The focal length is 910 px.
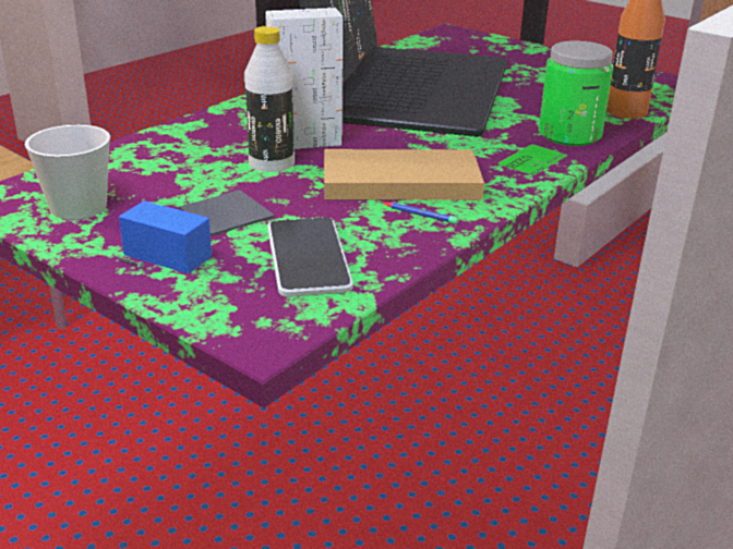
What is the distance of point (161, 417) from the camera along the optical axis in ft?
7.037

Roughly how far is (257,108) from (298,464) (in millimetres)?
1107

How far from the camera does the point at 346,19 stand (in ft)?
4.578

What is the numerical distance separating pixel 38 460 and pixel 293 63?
126.7cm

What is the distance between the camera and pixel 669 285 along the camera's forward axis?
18.90 inches

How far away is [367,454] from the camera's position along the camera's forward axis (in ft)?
6.730

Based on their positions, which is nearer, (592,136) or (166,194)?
(166,194)

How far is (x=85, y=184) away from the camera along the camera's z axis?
3.280 ft

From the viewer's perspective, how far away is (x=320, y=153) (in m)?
1.199

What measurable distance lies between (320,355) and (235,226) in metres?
0.244

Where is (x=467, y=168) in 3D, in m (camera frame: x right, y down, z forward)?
(0.122, -0.129, 1.108)

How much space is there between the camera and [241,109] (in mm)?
1332

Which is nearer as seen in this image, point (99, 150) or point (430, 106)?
point (99, 150)

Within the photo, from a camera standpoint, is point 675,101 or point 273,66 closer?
point 675,101

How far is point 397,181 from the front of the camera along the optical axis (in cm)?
107.2

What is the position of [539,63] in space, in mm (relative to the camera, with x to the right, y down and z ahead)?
(292, -357, 1546)

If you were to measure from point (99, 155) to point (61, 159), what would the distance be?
0.139ft
